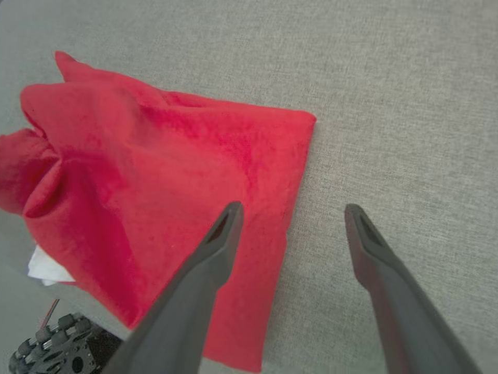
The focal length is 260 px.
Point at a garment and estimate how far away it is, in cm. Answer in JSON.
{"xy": [130, 164], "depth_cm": 14.3}
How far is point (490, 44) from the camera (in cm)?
15.6
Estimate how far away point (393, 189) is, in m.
0.150
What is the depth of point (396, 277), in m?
0.073
